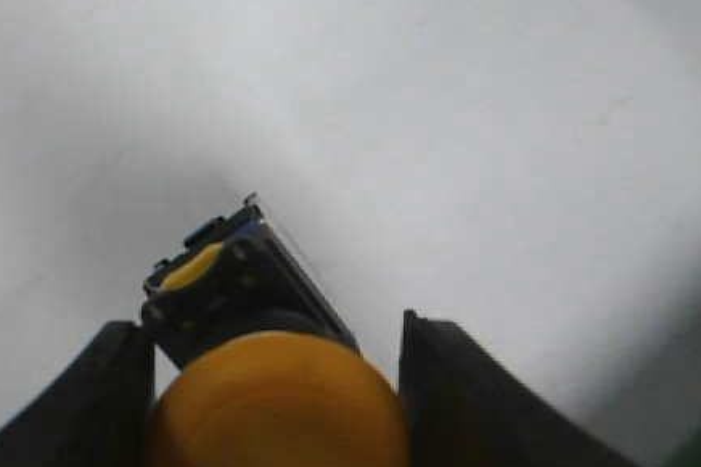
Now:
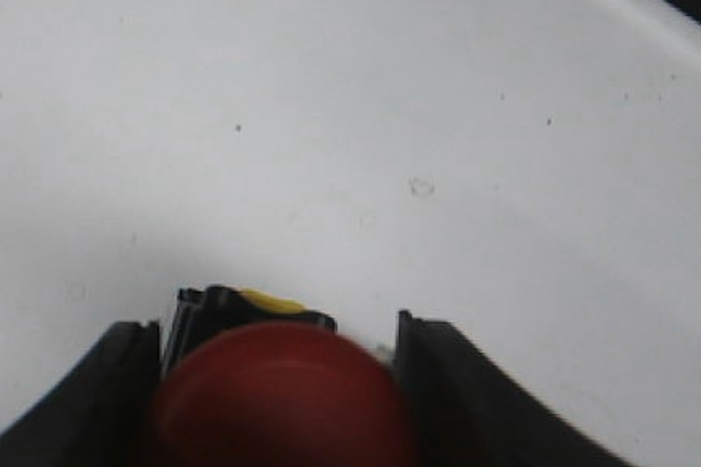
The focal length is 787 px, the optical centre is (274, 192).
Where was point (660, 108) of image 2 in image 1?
out of view
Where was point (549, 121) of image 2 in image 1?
out of view
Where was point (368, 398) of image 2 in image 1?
on the gripper
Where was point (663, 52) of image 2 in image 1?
out of view
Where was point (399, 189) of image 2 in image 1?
out of view
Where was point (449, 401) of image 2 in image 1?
on the gripper
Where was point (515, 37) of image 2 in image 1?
out of view
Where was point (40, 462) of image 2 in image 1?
on the gripper
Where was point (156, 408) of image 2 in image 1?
on the gripper
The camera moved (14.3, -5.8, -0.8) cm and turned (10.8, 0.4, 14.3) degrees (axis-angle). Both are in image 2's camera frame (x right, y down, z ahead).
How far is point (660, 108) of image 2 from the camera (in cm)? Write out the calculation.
In image 1: out of view, so can't triangulate
Depth by eye ≈ 30.1 cm
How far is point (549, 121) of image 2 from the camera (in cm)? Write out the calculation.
In image 1: out of view, so can't triangulate
Depth by eye ≈ 29.5 cm
